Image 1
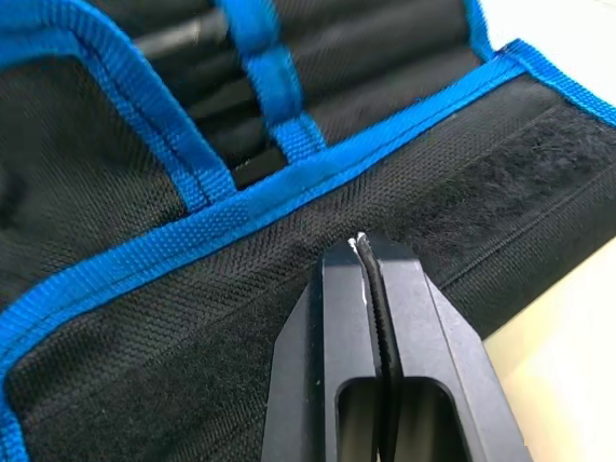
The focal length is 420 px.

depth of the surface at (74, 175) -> About 9.8 cm
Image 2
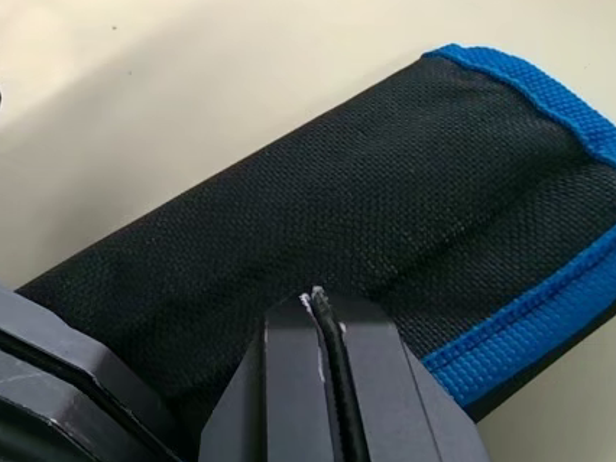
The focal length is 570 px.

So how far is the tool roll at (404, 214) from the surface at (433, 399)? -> About 5.2 cm
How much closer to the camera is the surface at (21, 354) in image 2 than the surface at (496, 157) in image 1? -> 2.5 cm
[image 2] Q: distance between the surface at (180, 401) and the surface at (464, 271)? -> About 5.8 cm
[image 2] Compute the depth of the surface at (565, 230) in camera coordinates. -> About 11.1 cm
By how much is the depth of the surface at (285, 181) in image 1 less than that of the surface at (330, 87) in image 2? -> 5.8 cm
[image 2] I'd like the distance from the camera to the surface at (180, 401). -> About 9.9 cm
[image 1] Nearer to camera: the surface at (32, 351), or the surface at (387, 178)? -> The surface at (32, 351)
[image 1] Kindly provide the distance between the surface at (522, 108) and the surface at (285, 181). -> About 7.0 cm
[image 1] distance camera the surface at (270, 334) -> About 8.5 cm
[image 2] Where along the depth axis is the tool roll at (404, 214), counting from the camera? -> About 11.4 cm
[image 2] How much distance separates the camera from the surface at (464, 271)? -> About 10.8 cm
